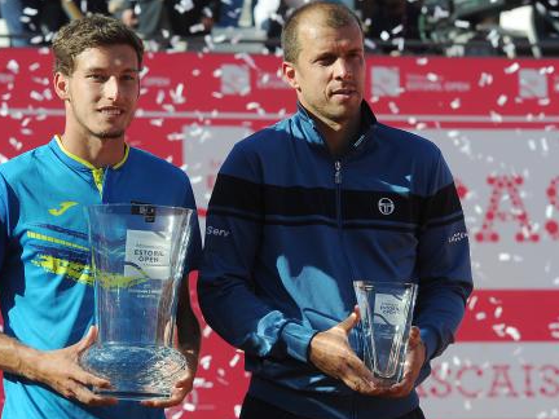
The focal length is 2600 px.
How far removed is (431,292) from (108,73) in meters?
0.97

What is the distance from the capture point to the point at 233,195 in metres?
6.03

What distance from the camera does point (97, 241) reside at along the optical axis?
5.44 m

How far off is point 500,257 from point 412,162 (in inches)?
256

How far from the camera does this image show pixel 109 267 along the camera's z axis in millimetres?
5404

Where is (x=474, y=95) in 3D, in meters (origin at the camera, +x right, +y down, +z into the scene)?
(0.95, -0.56, 12.75)

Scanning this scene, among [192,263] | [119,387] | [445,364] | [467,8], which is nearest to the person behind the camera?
[119,387]

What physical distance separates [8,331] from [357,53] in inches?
40.3

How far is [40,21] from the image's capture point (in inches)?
529

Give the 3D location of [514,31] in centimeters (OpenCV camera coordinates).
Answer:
(136, -103, 1504)

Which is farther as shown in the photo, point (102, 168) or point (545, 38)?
point (545, 38)

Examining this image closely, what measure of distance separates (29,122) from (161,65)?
28.5 inches

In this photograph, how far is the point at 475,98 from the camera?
41.8 ft

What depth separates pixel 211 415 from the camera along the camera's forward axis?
12169mm

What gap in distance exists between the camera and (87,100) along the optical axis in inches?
229

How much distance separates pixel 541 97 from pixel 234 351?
203 cm

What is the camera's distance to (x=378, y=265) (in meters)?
5.95

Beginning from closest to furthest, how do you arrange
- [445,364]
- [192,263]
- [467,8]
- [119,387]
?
[119,387] < [192,263] < [445,364] < [467,8]

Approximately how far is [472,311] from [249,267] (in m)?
6.52

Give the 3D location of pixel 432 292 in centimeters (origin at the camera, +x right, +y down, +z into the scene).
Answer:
(36, 20, 616)

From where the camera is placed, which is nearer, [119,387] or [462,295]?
[119,387]

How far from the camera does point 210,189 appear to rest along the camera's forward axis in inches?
486

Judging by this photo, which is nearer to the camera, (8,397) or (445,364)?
(8,397)
